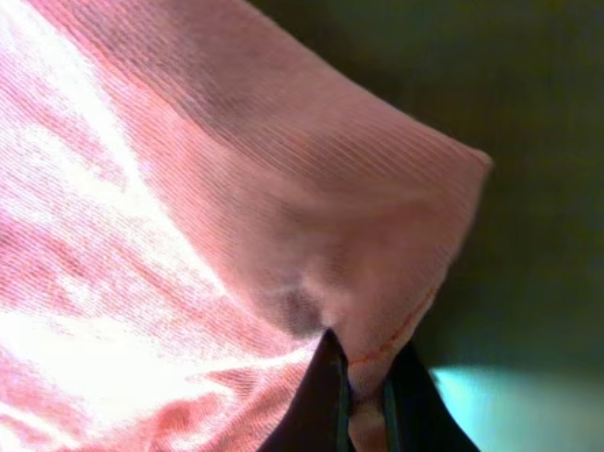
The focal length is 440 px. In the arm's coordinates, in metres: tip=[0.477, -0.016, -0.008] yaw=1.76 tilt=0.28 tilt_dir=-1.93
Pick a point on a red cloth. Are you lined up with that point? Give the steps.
Red cloth: at (197, 207)
Going straight down, the gripper lands at: (363, 367)
Offset right in the image ≈ -0.034 m
Offset up in the image ≈ 0.034 m
Image right, in the arm's axes = (cos(yaw), sin(yaw)) = (cos(1.76), sin(1.76)) = (-0.188, 0.982)
Image up, in the arm's axes = (-sin(yaw), cos(yaw)) = (-0.982, -0.188)
Move = offset right * image right + offset up * image up = -0.034 * (-0.188, 0.982) + 0.034 * (-0.982, -0.188) = (-0.027, -0.040) m
Target = tip + move = (0.477, -0.016) + (-0.027, -0.040) = (0.450, -0.056) m
Distance to move = sqrt((-0.027)^2 + (-0.040)^2) = 0.048 m
Lined up (within 0.02 m)? 0.048 >= 0.02, so no
